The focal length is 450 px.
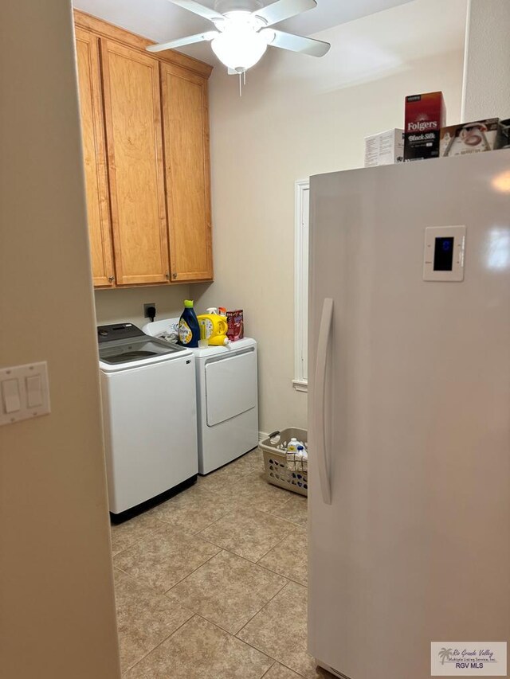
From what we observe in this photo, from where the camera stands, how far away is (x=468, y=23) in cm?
164

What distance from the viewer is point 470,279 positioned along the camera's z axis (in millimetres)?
1120

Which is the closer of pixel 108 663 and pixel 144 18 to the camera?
pixel 108 663

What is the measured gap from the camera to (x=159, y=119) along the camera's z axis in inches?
115

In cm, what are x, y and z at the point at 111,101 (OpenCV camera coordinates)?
(-85, -141, 264)

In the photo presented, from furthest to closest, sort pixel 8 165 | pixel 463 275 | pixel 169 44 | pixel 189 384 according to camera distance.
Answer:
pixel 189 384 → pixel 169 44 → pixel 463 275 → pixel 8 165

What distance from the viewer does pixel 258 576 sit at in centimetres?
209

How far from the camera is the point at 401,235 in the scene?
120cm

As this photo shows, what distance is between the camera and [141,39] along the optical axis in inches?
107

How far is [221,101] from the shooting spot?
10.8 feet

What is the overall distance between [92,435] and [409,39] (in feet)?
8.73

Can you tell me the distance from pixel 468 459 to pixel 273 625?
45.9 inches

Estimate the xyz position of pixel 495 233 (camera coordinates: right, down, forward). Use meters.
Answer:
(0.58, -0.26, 1.08)

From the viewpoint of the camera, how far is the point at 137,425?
252cm

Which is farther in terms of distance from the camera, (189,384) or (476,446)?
(189,384)

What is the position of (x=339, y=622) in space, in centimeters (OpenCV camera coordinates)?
(28, 93, 147)

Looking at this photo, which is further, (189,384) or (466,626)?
(189,384)

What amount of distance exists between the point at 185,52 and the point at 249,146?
2.35 feet

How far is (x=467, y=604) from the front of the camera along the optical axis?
4.01ft

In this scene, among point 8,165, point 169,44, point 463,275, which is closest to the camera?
point 8,165

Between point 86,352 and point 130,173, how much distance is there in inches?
82.7

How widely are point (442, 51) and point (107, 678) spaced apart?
3026mm

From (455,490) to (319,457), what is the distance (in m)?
0.40
